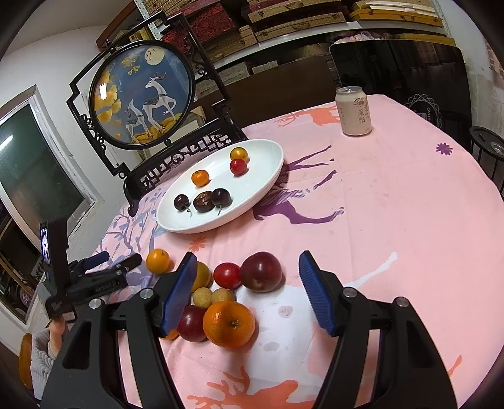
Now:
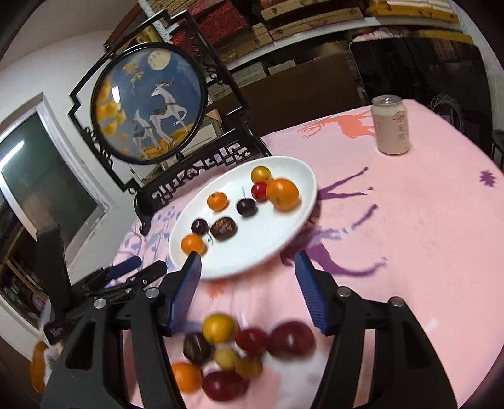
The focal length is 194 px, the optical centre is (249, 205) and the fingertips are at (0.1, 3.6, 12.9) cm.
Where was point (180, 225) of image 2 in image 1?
[165, 200]
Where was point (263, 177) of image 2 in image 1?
[240, 155]
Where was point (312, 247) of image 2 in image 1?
[280, 203]
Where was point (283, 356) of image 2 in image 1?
[256, 288]
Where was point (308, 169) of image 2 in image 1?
[279, 147]
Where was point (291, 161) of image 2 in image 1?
[265, 143]
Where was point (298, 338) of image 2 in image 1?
[266, 262]
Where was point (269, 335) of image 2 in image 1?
[242, 266]
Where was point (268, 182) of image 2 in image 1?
[244, 159]
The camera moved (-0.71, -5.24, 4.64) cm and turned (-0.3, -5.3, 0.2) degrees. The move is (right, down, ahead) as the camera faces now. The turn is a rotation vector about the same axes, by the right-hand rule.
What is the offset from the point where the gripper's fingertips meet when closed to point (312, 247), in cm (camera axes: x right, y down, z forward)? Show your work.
Match in image 1: (280, 203)
Lens distortion: small
Without the rotation = (280, 203) rotated by (0.3, 5.3, -0.2) degrees = (299, 202)
Shift in y = 202 - 247 = -45 px
Pixels from centre = 202 - 205 = -3 px
Depth = (focal length * move down - pixels from centre * move ahead) / shift = (194 * (-5.24) - (-3) * 4.64) / (-45) = (-1016.56 - (-13.92)) / (-45) = -1002.64 / (-45) = 22.3 cm
Right of the camera ≈ 7.7 cm
Down from the camera ≈ 5.1 cm
From the fingertips = (right, down, depth) - fingertips = (7.7, 5.1, 22.3) - (0.1, 3.6, 12.9) = (7.6, 1.5, 9.4) cm
Between the fingers? no
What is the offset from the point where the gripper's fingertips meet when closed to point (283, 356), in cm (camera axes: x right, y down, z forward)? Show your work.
Match in image 1: (256, 288)
Lens distortion: too large to triangulate
Depth by eye ≈ 12.0 cm
Right of the camera ≈ 2.8 cm
Down from the camera ≈ 12.2 cm
From the fingertips = (right, down, depth) - fingertips = (2.8, 12.2, 12.0) - (0.1, 3.6, 12.9) = (2.7, 8.6, -0.9) cm
Between the fingers? no
